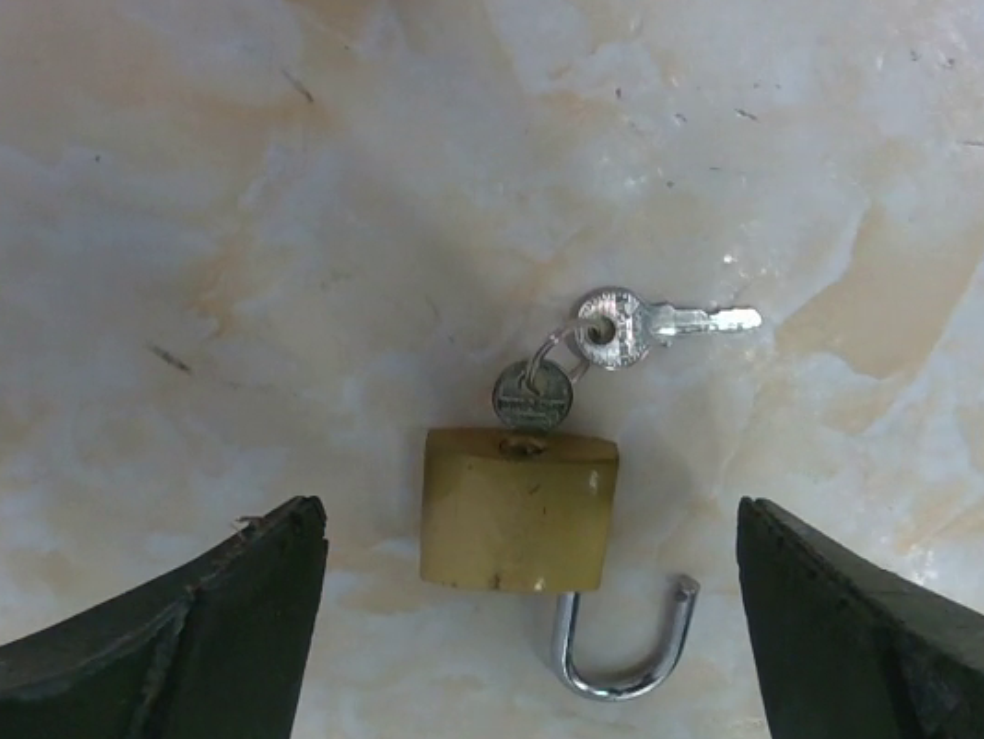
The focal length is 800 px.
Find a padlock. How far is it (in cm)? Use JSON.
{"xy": [520, 487], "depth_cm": 15.1}
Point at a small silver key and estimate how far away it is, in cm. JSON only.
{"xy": [645, 325], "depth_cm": 15.0}
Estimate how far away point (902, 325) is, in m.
0.151
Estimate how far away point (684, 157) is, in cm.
13.8
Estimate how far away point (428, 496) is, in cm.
15.4
